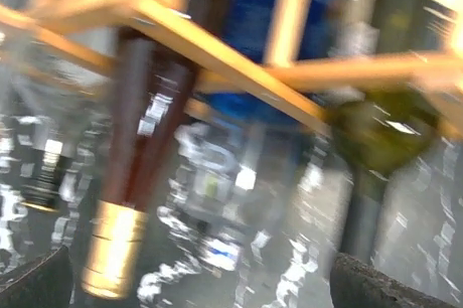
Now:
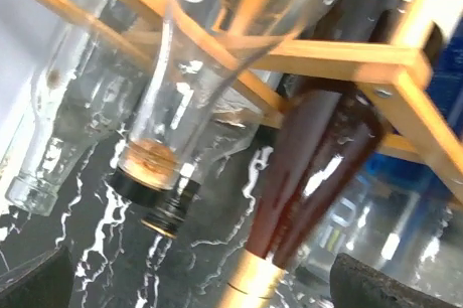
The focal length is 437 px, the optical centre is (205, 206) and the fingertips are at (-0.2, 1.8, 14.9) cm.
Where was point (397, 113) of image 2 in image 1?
[173, 41]
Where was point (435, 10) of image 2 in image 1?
out of view
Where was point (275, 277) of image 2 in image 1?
[137, 220]
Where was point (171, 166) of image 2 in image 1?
out of view
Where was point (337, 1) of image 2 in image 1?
out of view
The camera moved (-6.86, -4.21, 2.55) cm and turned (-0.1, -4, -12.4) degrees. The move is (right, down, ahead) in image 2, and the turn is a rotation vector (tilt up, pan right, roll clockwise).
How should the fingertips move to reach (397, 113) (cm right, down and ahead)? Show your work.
Same point in image 1: (173, 41)
Lens distortion: small
With the camera's turn undone = (173, 41) rotated by (0.1, 4, 12.4) degrees = (240, 40)
Shift in x = 240 − 397 = -157 px
Pixels from centre = 240 − 205 = 35 px
Depth = (focal length × move right − pixels from centre × move ahead) ÷ shift = (437 × (-6.86) − 35 × 2.55) ÷ (-157) = (-2997.82 − 89.25) ÷ (-157) = -3087.07 ÷ (-157) = 19.7 cm
Right of the camera = (x − centre x) × depth ÷ focal length = (397 − 205) × 19.7 ÷ 437 = 8.7 cm
Down from the camera = (y − centre y) × depth ÷ focal length = (113 − 206) × 19.7 ÷ 437 = -4.2 cm
From the fingertips = (right, down, depth) − fingertips = (8.7, -4.2, 19.7) − (-0.2, 1.8, 14.9) = (8.9, -6.0, 4.8) cm
Between the fingers? no
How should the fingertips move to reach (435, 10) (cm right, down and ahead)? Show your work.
Same point in image 1: out of view, so can't triangulate
Depth by eye ≈ 17.9 cm
Right of the camera ≈ 9.6 cm
Down from the camera ≈ -8.2 cm
From the fingertips = (right, down, depth) − fingertips = (9.6, -8.2, 17.9) − (-0.2, 1.8, 14.9) = (9.8, -10.0, 3.0) cm
Between the fingers? no
